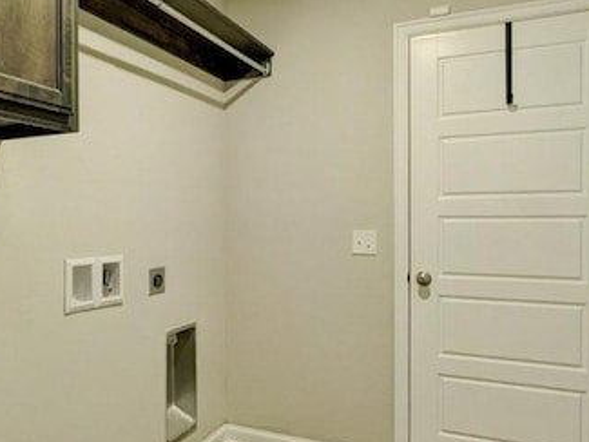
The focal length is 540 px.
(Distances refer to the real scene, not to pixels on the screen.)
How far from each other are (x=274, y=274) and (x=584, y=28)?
179 centimetres

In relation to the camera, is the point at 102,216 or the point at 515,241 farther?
the point at 515,241

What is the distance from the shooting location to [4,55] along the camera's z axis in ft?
3.85

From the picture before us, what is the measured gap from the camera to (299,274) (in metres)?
2.87

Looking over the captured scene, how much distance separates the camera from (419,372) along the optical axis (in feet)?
8.73

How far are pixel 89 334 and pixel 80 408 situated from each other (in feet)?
0.89

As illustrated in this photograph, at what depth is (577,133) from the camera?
244 centimetres

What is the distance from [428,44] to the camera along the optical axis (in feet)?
8.68

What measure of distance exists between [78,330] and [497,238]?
1834 millimetres

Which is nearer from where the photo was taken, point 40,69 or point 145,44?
point 40,69

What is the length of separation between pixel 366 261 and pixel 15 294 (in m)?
1.66

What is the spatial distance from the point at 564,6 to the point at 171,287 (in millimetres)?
2115

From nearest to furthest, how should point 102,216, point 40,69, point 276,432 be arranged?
point 40,69 < point 102,216 < point 276,432

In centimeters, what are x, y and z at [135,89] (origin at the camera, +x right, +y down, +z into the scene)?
(-69, -56, 226)

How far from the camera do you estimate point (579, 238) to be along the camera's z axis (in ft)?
8.02

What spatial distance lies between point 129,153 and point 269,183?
0.90 metres

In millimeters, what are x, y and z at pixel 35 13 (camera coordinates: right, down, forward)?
(-628, -501, 1254)

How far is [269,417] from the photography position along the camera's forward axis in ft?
9.62

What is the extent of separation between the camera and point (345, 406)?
2793 millimetres

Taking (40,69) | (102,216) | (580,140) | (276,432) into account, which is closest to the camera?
(40,69)

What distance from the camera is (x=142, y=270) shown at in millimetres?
2296

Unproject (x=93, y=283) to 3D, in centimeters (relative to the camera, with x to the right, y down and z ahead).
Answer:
(-77, 24, 200)

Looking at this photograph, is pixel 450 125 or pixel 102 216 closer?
pixel 102 216
